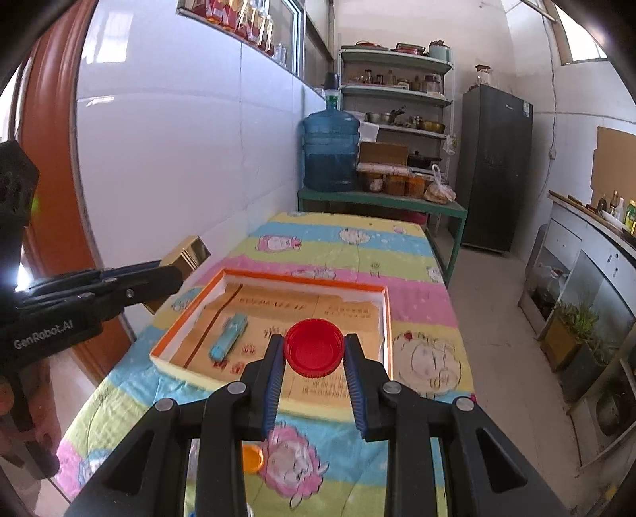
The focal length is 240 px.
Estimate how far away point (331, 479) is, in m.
0.18
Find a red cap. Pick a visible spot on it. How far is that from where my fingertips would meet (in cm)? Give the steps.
Where the fingertips would meet: at (317, 345), depth ≈ 12.9 cm
Red cap: at (314, 343), depth ≈ 12.2 cm
Forward = object depth − fingertip depth = 12.2 − 12.9 = -0.7 cm
Right of the fingertips ≈ -0.2 cm
Down from the fingertips ≈ -0.3 cm
Straight-line distance = √(forward² + right² + down²) = √((-0.7)² + (-0.2)² + (-0.3)²) = 0.8 cm
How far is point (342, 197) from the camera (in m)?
1.08
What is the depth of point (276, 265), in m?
0.52
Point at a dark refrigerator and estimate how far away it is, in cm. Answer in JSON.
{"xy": [495, 142], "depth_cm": 134.0}
